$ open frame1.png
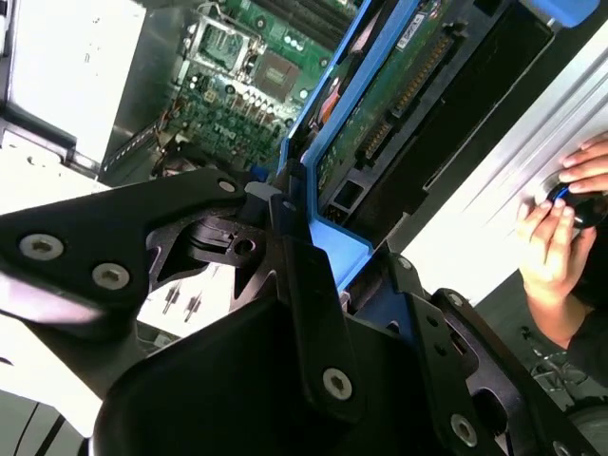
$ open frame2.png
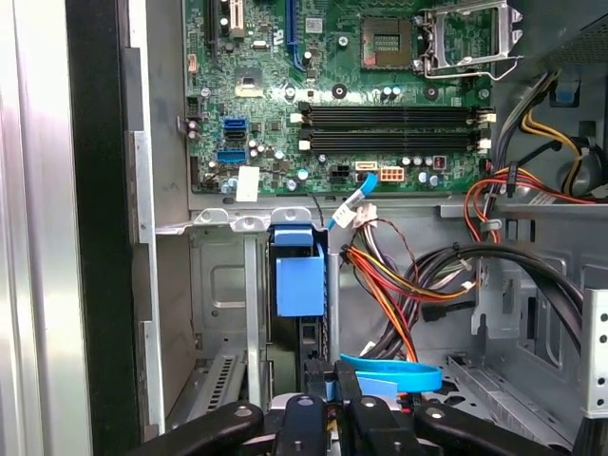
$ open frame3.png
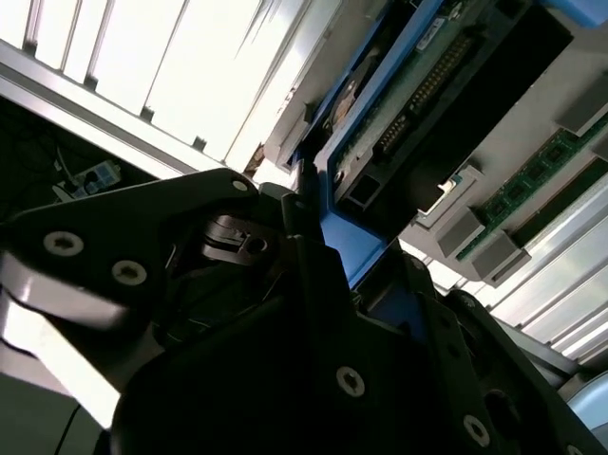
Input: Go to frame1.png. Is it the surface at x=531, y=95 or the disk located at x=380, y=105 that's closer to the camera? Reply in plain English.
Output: Between the surface at x=531, y=95 and the disk located at x=380, y=105, the one closer to the camera is the disk located at x=380, y=105.
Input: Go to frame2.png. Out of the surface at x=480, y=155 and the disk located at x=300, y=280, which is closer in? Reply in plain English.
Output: Of the surface at x=480, y=155 and the disk located at x=300, y=280, the camera is closer to the disk located at x=300, y=280.
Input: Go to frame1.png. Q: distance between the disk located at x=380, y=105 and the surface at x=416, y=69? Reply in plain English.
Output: The real-world distance between the disk located at x=380, y=105 and the surface at x=416, y=69 is approximately 1.6 cm.
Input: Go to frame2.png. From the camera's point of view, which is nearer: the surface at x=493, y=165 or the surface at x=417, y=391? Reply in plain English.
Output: Between the surface at x=493, y=165 and the surface at x=417, y=391, the lens is nearest to the surface at x=417, y=391.
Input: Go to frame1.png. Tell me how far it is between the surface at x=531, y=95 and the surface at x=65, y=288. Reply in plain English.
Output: The actual distance between the surface at x=531, y=95 and the surface at x=65, y=288 is close to 29.1 cm.
